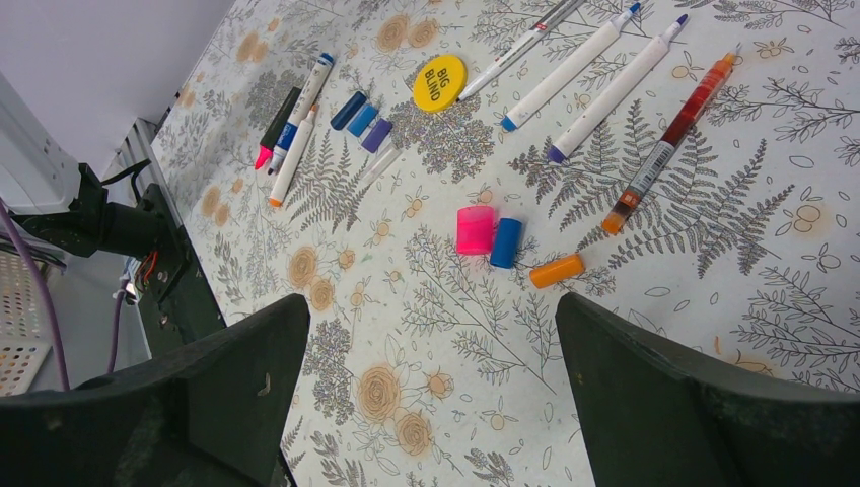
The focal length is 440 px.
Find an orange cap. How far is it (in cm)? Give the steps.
Pixel: (568, 266)
Edges: (531, 281), (581, 261)
Size in pixels = √((581 − 531)² + (281 − 261)²) = 54 px
Actual size ≈ 3.1 cm
Depth = focal length × actual size / size in pixels = 440 × 3.1 / 54 = 25.3 cm
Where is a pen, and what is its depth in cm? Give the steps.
Pixel: (718, 75)
Edges: (606, 231), (740, 43)
Size in pixels = √((740 − 606)² + (231 − 43)²) = 231 px
Actual size ≈ 12.8 cm
Depth = focal length × actual size / size in pixels = 440 × 12.8 / 231 = 24.4 cm
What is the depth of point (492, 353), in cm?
28.0
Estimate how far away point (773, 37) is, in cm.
23.3
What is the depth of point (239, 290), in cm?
45.5
